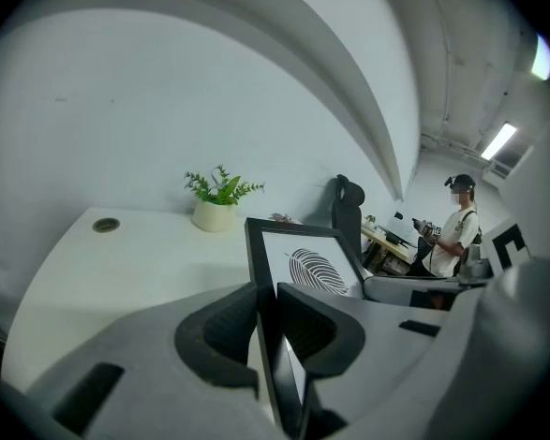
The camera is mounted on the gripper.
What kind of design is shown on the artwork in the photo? It shows a dark leaf with striped veins on a white background.
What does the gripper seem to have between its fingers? The edge of a black picture frame
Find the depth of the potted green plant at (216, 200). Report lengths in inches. 14 inches.
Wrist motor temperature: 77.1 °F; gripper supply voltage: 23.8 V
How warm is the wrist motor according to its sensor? The wrist motor temperature reads 77.1 °F.
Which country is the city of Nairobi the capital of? Nairobi is the capital of Kenya.
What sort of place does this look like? It looks like an indoor workspace with white walls, desks and bright ceiling lights.
